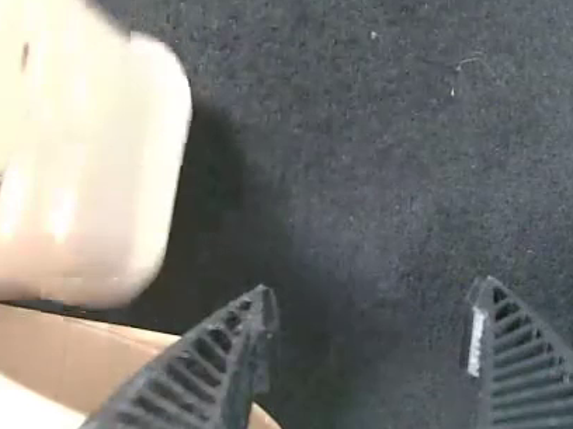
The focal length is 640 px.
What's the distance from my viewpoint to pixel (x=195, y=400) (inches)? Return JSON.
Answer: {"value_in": 3.9}
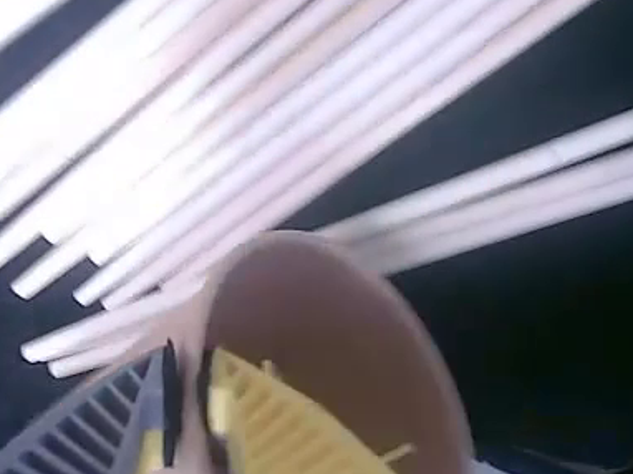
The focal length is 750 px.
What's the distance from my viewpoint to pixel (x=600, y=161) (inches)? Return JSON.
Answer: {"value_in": 7.1}
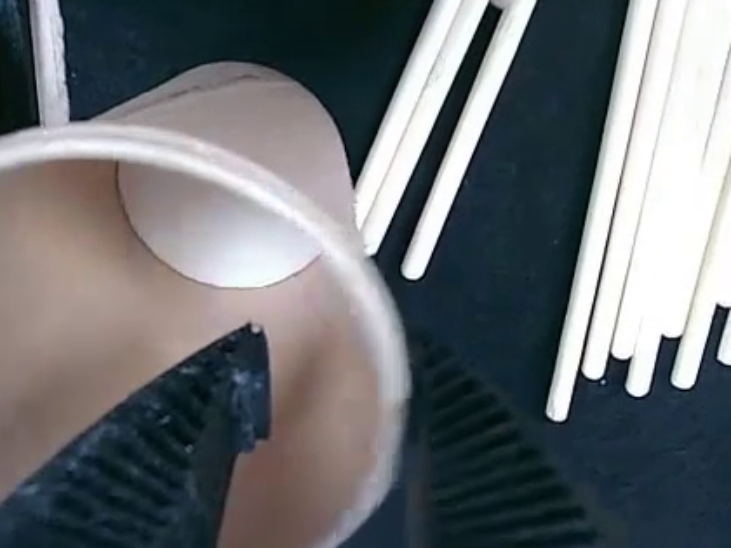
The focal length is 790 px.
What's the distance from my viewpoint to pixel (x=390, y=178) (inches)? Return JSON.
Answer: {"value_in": 7.3}
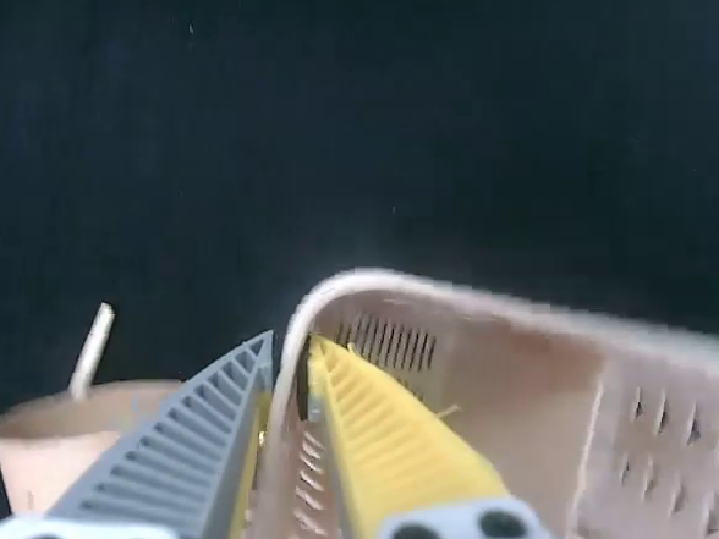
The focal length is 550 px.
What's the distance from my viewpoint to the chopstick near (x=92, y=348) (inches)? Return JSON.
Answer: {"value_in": 9.8}
